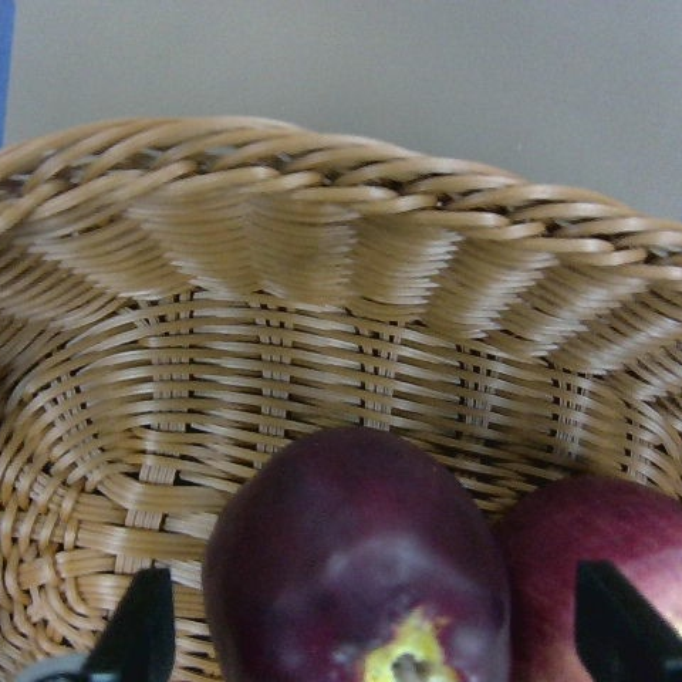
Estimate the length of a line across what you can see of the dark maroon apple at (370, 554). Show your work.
True span ≈ 7.2 cm
Endpoints: (206, 554), (498, 554)
Apparent span = 498 − 206 = 292 px
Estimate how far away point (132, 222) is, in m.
0.159
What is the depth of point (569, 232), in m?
0.157
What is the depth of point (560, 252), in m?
0.157
